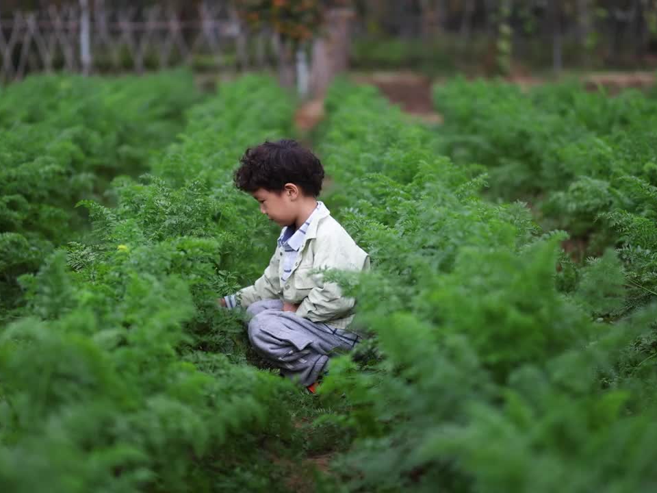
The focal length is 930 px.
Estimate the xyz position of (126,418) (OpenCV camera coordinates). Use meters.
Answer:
(-0.81, 0.69, 3.73)

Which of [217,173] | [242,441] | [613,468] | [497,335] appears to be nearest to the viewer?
[613,468]

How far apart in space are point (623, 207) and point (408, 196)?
1828mm

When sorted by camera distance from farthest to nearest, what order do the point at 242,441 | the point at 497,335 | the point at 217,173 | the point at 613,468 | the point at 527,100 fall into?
the point at 527,100
the point at 217,173
the point at 242,441
the point at 497,335
the point at 613,468

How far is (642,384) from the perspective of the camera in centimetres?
509

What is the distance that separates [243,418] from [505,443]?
4.94 ft

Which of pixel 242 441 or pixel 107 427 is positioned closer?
pixel 107 427

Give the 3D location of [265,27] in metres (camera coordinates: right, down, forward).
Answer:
(-1.61, -5.64, 23.98)

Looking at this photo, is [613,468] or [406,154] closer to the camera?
[613,468]

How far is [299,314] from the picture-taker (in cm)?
565

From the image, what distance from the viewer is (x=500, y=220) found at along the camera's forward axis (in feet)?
18.0

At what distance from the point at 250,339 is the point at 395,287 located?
4.64 feet

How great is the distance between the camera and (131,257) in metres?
4.91

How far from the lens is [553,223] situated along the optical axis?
902 centimetres

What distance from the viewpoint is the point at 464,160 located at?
1137 centimetres

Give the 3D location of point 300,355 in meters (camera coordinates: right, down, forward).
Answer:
(-0.17, 0.65, 5.60)

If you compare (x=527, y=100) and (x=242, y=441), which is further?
(x=527, y=100)

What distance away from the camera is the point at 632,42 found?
76.1ft

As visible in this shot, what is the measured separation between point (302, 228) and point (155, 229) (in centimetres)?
99

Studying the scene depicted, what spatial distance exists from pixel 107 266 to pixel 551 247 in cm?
245

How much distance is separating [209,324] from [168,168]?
231 centimetres

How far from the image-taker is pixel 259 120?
1203 cm

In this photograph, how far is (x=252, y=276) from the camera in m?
6.69
